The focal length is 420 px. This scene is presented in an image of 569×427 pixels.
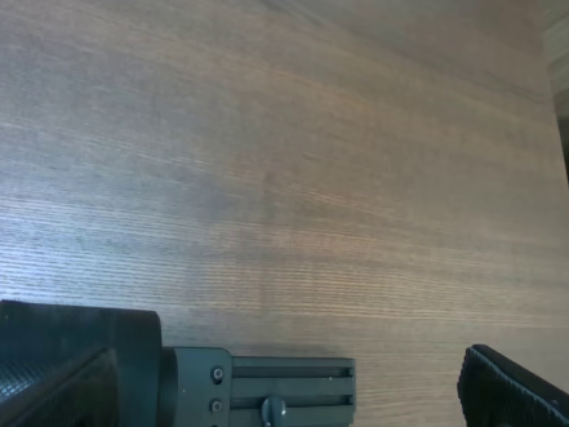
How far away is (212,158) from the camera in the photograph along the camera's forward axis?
1.143 feet

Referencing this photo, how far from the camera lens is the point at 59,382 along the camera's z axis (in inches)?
3.10

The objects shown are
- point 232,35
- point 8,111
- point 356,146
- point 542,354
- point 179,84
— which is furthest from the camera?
point 542,354

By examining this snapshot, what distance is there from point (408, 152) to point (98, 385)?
0.405 metres

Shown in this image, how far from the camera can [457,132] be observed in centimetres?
48.2

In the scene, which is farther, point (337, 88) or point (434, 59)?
point (434, 59)

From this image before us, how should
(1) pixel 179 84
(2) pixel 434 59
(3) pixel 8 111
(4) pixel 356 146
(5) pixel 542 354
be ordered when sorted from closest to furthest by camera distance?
(3) pixel 8 111 → (1) pixel 179 84 → (4) pixel 356 146 → (5) pixel 542 354 → (2) pixel 434 59

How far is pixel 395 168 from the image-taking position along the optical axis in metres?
0.429

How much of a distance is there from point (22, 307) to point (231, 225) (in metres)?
0.202

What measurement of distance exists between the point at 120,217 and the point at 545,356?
0.455 meters

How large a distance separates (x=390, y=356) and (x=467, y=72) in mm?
357

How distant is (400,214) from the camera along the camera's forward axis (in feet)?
1.366

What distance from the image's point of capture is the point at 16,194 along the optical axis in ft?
0.926

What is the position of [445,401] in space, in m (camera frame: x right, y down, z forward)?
(0.149, 0.174, 0.384)

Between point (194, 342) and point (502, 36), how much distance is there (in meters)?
0.553

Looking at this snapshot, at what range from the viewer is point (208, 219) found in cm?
33.3

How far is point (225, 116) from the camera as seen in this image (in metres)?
0.363

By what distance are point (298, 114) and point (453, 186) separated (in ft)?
0.630

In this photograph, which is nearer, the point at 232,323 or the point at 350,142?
the point at 232,323

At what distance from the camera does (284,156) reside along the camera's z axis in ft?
1.237

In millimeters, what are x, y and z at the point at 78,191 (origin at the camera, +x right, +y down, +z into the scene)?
(-145, -15, 299)

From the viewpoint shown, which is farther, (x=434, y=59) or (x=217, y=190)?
(x=434, y=59)

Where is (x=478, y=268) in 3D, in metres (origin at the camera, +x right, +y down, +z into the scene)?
(0.205, 0.059, 0.443)
